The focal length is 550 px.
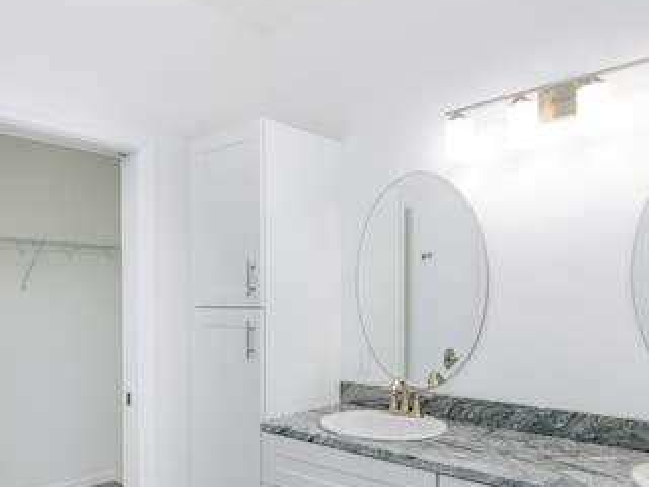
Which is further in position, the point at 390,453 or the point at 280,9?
the point at 280,9

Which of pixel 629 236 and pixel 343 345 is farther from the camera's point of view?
pixel 343 345

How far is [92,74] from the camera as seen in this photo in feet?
7.88

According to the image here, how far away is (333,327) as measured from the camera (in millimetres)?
2713

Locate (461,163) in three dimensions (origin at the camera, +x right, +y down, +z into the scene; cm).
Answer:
(57, -32, 245)

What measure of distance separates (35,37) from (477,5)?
180 centimetres

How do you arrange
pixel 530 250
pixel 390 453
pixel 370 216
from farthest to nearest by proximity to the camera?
pixel 370 216, pixel 530 250, pixel 390 453

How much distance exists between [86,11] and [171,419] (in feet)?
6.12

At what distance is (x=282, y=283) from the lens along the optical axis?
8.02ft

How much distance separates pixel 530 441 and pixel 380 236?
110 centimetres

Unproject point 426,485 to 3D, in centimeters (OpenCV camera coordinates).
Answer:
(33, 79, 174)

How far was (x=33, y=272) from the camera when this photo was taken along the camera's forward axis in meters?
3.66

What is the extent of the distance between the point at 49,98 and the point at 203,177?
0.73 m

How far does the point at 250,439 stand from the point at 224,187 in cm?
113

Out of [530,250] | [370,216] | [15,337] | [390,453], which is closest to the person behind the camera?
[390,453]

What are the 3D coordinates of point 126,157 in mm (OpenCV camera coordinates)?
(-934, -393, 2573)

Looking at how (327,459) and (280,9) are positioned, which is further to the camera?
(280,9)

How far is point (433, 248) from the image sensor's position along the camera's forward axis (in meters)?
2.49

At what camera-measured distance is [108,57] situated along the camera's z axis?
8.12 feet

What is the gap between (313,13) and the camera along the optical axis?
3042mm

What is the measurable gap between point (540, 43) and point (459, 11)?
41cm

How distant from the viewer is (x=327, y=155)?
2758mm

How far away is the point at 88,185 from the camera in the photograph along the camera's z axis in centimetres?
403
